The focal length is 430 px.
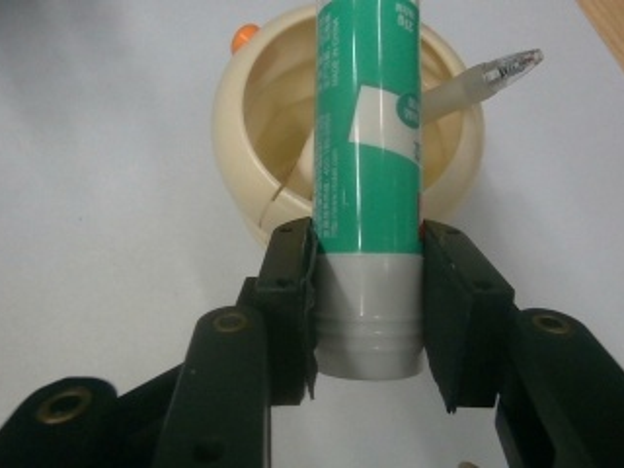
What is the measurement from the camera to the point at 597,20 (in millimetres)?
298

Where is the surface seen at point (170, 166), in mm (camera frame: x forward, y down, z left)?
(244, -38, 80)

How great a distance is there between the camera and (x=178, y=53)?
0.259 meters

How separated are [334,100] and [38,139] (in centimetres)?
22.2

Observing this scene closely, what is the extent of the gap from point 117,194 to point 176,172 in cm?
3.4

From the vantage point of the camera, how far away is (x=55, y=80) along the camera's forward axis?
0.253m

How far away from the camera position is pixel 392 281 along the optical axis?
0.293 ft

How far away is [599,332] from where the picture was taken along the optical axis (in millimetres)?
231

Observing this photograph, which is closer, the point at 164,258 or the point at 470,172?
the point at 470,172

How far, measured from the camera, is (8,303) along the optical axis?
22.5cm

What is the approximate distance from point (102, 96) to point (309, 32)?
15.2cm

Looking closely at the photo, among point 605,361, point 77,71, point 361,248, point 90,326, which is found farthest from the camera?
point 77,71

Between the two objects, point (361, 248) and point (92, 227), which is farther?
point (92, 227)

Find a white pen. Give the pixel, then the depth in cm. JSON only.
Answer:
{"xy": [470, 86], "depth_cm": 13.7}

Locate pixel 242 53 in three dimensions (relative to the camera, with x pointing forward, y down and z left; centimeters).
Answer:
(15.3, -6.5, 2.5)

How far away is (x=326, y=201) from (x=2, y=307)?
21.5cm

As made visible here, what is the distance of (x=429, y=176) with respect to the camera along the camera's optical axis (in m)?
0.153

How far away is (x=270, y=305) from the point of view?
0.075 meters
